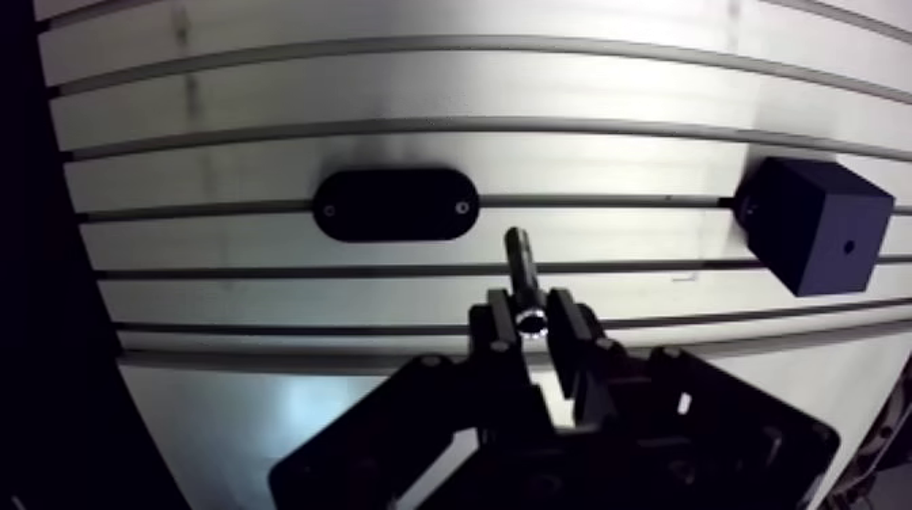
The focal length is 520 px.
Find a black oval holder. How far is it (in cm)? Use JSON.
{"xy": [377, 204], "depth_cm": 31.6}
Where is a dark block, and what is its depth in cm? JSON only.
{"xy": [812, 212], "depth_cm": 26.2}
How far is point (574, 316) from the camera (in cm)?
15.4
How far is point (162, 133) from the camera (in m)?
0.303
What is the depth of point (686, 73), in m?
0.285
